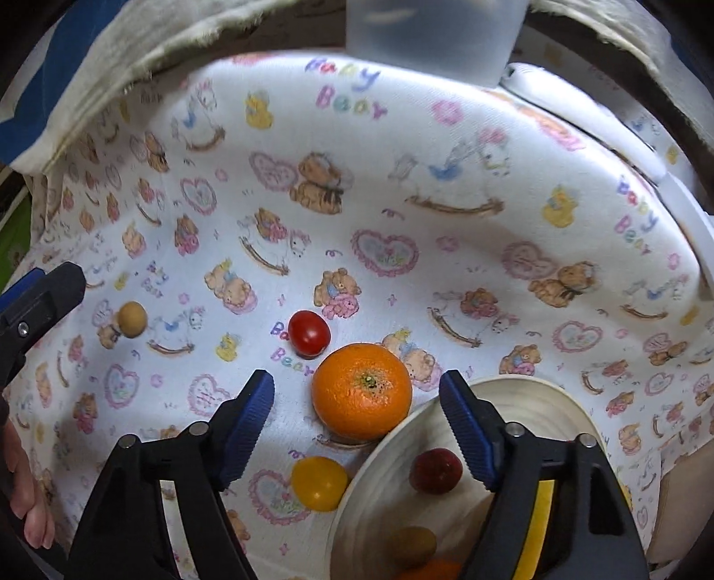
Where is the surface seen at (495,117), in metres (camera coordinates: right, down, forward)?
(0.048, -0.064, 0.071)

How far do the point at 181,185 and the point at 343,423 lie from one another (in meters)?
0.184

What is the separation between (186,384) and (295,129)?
0.155m

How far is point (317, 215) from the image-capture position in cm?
13.8

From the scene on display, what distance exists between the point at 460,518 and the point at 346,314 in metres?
0.146

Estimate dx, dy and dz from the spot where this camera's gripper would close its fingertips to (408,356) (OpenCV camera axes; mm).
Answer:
(31, -2, 39)

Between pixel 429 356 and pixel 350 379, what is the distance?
0.228ft

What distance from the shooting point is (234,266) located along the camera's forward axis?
18.2cm

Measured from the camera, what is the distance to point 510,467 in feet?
0.176

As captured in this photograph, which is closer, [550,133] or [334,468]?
[550,133]

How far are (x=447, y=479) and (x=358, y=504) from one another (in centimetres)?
4.5

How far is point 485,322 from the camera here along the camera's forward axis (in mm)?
152

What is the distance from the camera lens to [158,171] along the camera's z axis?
14.6 centimetres

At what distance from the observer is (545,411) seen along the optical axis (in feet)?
0.459

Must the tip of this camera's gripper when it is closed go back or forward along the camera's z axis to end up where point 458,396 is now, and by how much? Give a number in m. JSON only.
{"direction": "back", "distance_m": 0.038}

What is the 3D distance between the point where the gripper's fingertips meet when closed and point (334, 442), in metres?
0.045

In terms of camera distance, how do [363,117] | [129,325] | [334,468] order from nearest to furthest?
[363,117] < [334,468] < [129,325]

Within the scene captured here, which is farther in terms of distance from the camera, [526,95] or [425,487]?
[425,487]

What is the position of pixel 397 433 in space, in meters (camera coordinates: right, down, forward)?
(0.019, 0.063, 0.118)

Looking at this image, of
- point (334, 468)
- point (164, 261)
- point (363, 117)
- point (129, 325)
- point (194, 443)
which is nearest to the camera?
point (194, 443)

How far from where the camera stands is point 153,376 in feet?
0.457

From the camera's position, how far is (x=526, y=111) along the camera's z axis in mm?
69

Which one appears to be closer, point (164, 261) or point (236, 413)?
point (236, 413)

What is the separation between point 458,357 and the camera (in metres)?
0.166

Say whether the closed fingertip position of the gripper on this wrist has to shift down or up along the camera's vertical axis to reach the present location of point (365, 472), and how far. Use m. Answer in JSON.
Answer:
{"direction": "down", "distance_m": 0.041}

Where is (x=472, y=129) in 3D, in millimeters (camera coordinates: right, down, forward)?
(40, -60, 76)

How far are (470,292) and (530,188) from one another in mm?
69
